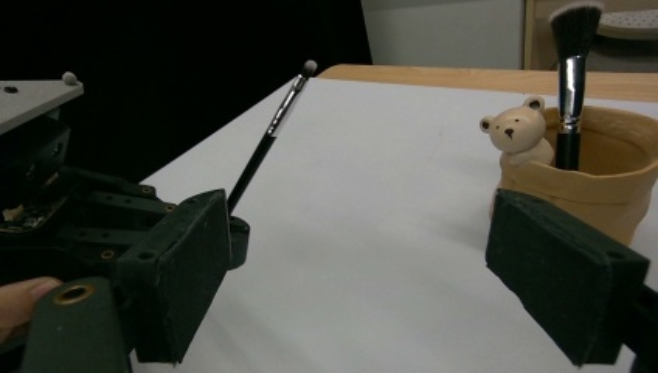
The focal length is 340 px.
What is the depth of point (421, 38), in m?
1.492
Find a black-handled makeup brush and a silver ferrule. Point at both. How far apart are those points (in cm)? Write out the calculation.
Black-handled makeup brush: at (574, 19), depth ≈ 19.5 cm
Silver ferrule: at (571, 66), depth ≈ 20.0 cm
Offset in the image plane ≈ 2.5 cm
Depth offset = 20.0 - 19.5 = 0.5 cm
Distance = sqrt(offset in the image plane^2 + depth offset^2) = sqrt(2.5^2 + 0.5^2) = 2.5 cm
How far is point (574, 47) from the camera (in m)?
0.198
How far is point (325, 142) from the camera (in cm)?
42.9
